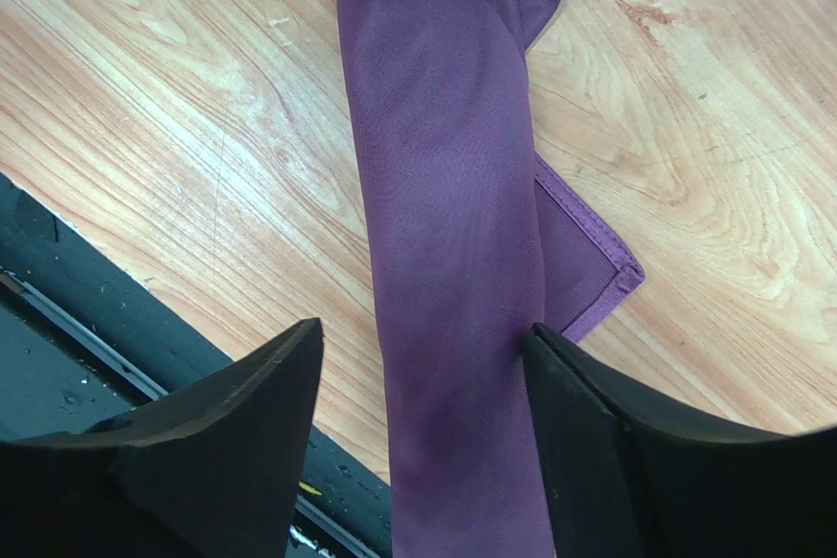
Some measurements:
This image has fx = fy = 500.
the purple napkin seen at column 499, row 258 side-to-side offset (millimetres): right by 25
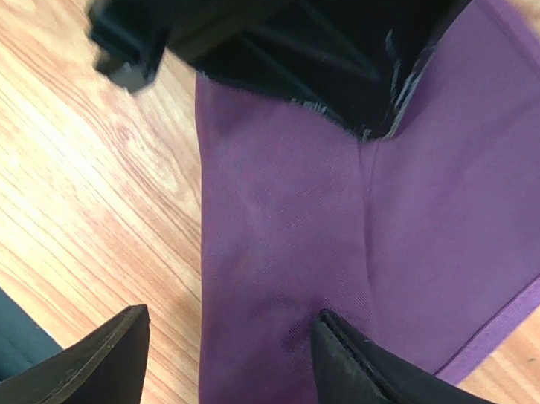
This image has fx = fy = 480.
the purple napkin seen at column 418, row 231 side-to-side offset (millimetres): right by 70
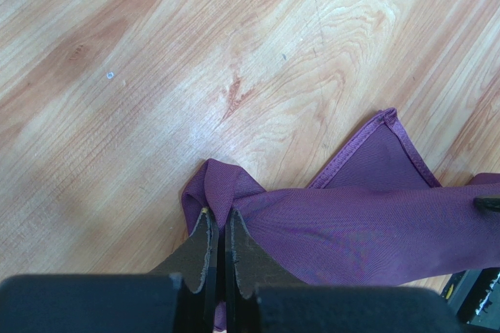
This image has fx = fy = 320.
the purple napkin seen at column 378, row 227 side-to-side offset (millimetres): right by 82
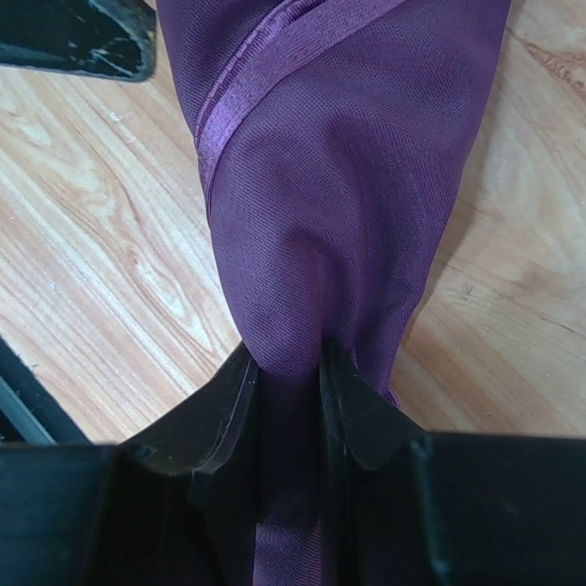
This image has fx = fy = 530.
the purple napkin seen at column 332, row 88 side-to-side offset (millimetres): right by 10
